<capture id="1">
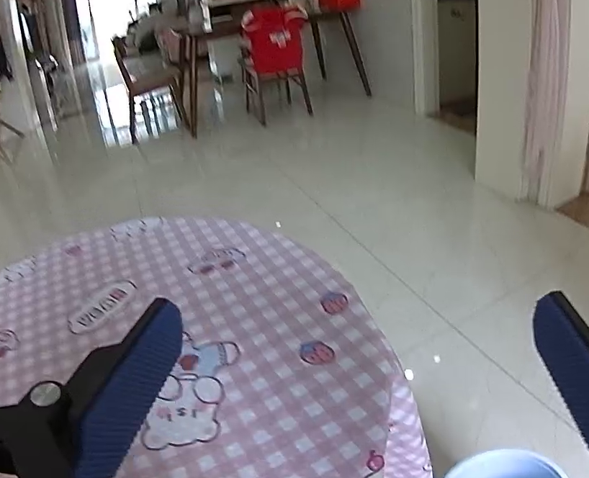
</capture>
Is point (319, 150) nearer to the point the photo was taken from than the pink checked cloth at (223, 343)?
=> No
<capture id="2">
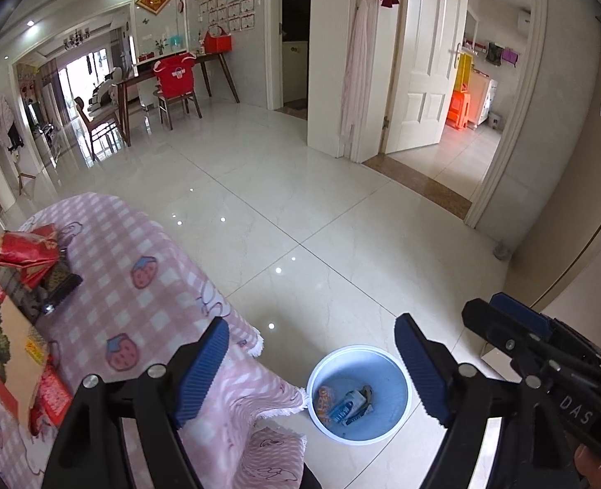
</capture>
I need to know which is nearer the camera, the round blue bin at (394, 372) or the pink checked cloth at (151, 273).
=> The pink checked cloth
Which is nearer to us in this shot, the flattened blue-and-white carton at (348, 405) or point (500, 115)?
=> The flattened blue-and-white carton at (348, 405)
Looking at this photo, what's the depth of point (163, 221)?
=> 4.1 ft
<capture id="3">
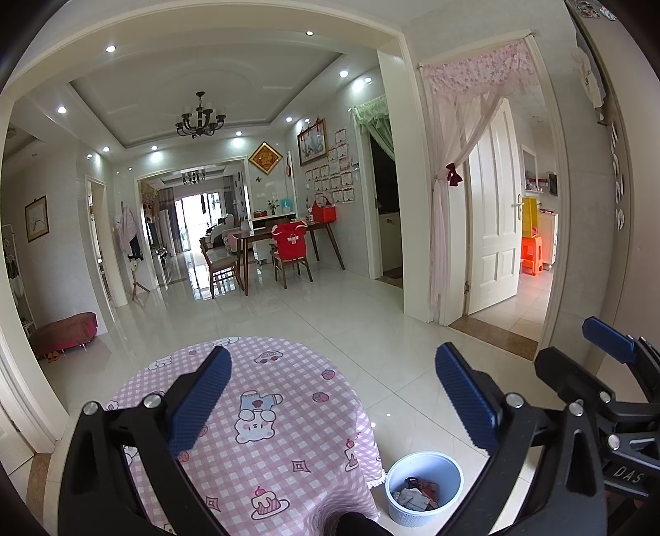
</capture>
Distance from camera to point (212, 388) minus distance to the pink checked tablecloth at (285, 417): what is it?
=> -0.9 ft
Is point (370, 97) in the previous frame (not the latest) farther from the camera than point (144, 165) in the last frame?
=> No
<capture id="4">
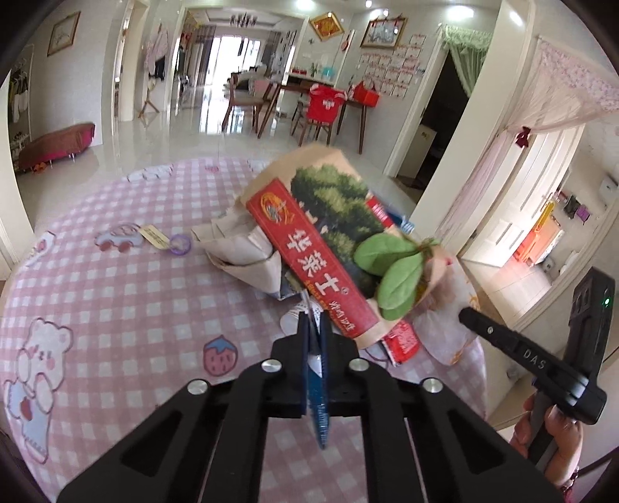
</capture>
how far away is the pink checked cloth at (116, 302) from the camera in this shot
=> 0.5 ft
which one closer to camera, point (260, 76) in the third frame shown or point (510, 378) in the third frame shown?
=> Point (510, 378) in the third frame shown
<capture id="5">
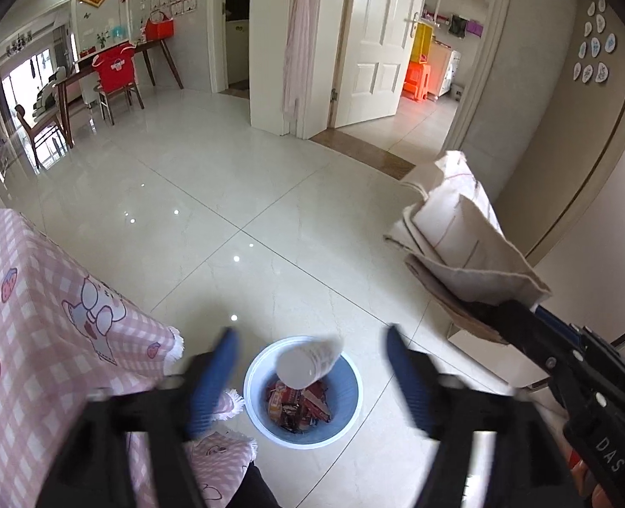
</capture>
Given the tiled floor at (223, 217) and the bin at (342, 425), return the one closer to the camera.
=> The bin
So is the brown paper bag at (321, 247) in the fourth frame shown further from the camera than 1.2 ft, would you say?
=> No
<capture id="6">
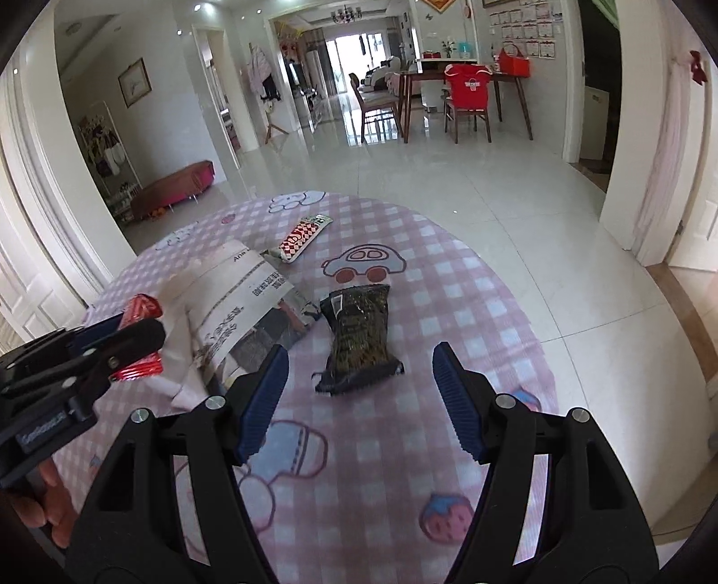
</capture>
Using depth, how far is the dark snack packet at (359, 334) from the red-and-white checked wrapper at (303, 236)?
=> 0.4 ft
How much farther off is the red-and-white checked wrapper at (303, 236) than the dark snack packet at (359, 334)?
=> 0.3 ft
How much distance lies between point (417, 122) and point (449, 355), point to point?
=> 11.8 ft
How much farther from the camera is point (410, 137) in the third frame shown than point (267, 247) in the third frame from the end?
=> 4.6 ft
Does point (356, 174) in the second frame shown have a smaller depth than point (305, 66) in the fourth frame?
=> Yes
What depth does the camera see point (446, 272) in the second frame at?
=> 3.3 ft
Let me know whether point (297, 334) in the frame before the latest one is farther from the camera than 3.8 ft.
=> No
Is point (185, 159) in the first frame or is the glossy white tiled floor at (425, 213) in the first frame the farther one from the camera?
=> Point (185, 159) in the first frame
